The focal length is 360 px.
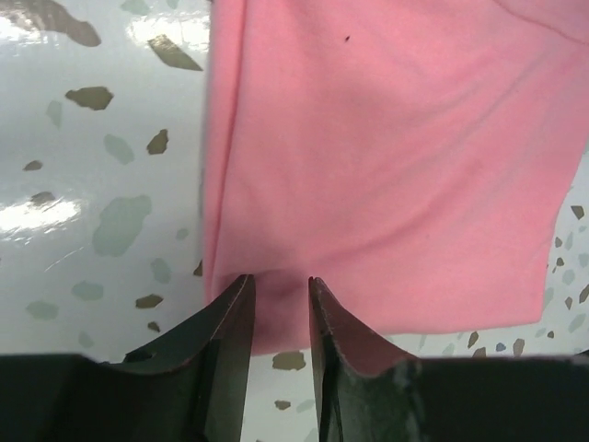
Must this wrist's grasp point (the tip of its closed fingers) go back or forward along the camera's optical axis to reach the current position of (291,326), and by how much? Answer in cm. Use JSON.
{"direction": "forward", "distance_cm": 2.1}

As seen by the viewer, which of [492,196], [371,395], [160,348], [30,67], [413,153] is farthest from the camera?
[492,196]

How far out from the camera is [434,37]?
15.4 centimetres

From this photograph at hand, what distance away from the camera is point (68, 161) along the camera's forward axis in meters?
0.121

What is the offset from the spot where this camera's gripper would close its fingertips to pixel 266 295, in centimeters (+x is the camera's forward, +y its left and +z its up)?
(1.1, 0.7, -0.7)

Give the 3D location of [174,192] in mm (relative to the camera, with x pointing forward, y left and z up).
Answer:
(138, 49, 12)

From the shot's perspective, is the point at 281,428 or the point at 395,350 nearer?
the point at 395,350

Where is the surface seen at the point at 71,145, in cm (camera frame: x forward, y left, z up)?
(12.0, 7.8, 2.7)

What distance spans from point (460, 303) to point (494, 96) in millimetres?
112

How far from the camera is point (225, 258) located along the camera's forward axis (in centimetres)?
14.7

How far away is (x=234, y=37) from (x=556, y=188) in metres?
0.199

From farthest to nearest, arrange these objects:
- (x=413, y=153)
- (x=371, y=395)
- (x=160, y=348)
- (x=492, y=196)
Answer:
(x=492, y=196) > (x=413, y=153) > (x=160, y=348) > (x=371, y=395)

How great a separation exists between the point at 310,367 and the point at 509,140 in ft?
0.525

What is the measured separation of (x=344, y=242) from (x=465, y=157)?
0.250 feet

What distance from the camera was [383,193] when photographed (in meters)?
0.167

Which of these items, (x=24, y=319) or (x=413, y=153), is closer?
(x=24, y=319)

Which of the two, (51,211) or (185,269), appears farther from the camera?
(185,269)

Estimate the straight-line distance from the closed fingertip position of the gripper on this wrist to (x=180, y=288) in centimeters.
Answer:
4.2

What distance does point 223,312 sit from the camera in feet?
0.328

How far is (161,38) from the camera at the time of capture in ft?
0.398

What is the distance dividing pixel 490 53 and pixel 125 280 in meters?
0.192

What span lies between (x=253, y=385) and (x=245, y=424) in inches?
0.94

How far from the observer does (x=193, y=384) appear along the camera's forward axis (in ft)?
0.191

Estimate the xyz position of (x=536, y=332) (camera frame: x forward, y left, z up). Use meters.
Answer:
(0.268, -0.178, -0.082)

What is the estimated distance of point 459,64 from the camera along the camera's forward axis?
163 mm

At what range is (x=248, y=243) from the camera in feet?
0.486

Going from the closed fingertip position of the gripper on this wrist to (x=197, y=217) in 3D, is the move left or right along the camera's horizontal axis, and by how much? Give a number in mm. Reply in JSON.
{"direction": "left", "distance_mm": 33}
